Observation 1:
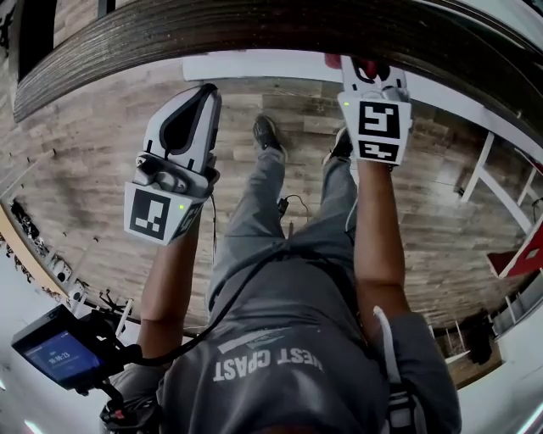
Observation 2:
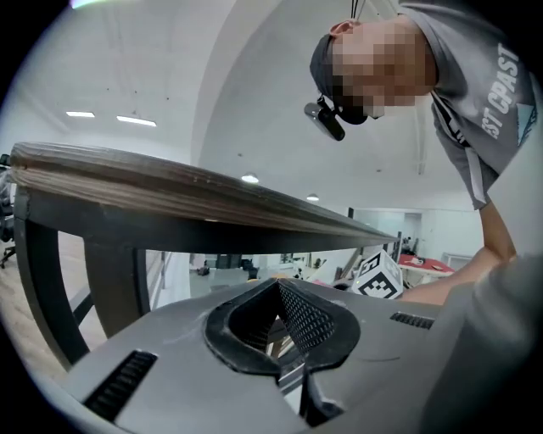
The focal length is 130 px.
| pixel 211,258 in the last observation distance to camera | 7.8 m. |
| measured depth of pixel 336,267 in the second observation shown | 3.8 m. |
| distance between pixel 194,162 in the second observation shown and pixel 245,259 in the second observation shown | 7.6 m. |
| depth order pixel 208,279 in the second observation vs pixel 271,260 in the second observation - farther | Pixel 271,260 in the second observation. |
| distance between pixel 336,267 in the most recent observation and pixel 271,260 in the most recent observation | 7.1 m. |
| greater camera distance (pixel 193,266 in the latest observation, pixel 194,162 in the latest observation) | Pixel 193,266 in the latest observation. |
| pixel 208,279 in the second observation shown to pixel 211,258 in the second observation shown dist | 1.6 m. |
